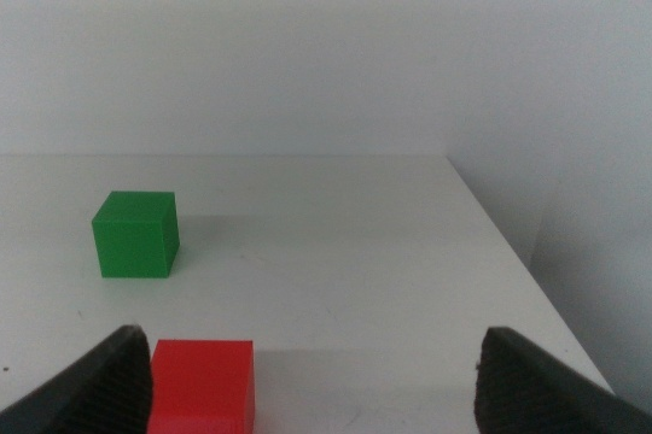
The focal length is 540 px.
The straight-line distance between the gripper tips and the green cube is 30.3 centimeters.
